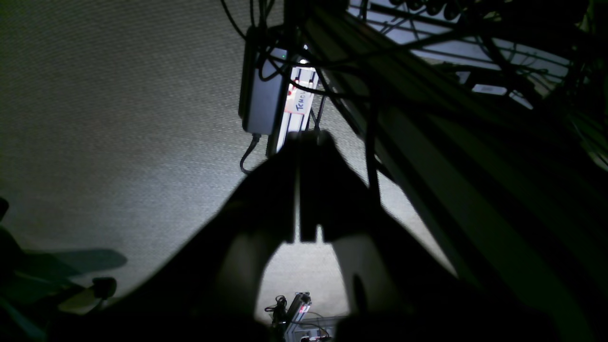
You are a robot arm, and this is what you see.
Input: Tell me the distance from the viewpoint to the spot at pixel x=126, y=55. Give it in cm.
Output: 50.4
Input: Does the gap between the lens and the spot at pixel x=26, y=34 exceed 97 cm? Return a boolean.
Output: False
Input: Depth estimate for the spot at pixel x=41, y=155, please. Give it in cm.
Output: 60.2
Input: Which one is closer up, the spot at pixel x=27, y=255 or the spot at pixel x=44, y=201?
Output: spot at pixel x=44, y=201
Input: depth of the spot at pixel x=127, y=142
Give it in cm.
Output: 61.8
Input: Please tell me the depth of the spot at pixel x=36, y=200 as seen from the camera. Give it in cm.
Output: 68.1
